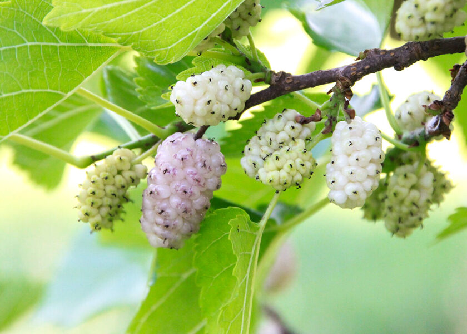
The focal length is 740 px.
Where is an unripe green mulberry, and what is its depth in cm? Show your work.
Location: (108, 188)
Endpoints: (88, 222), (132, 151)
Size in pixels = √((132 − 88)² + (222 − 151)²) = 84 px
Physical size ≈ 1.8 cm
Distance = focal length × physical size ÷ size in pixels = 740 × 1.8 ÷ 84 = 15.9 cm
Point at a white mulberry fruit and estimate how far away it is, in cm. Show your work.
Location: (180, 188)
Endpoints: (158, 246), (199, 139)
Size in pixels = √((199 − 158)² + (246 − 139)²) = 115 px
Physical size ≈ 2.4 cm
Distance = focal length × physical size ÷ size in pixels = 740 × 2.4 ÷ 115 = 15.4 cm
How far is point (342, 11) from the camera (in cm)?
21.0
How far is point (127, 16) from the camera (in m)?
0.134
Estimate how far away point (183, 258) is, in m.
0.181
